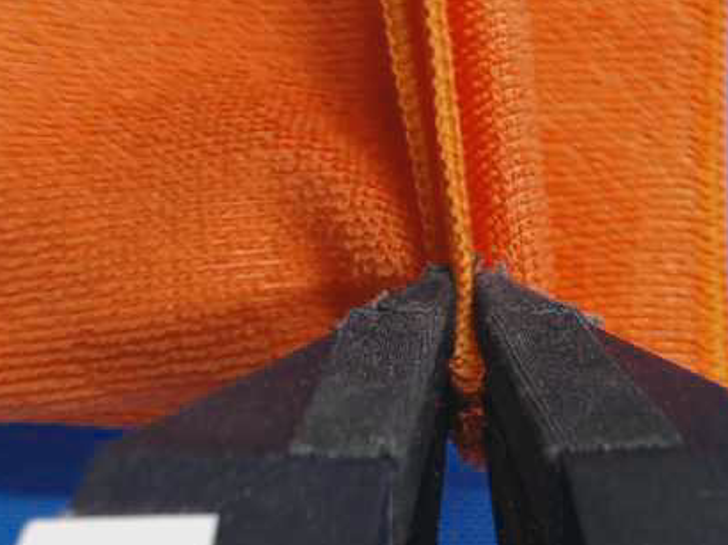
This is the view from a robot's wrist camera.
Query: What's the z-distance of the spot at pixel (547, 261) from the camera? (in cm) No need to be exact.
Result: Depth: 17 cm.
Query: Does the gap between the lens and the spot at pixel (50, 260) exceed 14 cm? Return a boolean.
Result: true
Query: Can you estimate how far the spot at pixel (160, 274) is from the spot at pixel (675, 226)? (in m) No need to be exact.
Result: Estimated: 0.08 m.
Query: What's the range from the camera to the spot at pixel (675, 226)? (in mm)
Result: Approximately 172 mm.
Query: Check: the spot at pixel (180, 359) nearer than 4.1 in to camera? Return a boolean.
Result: false
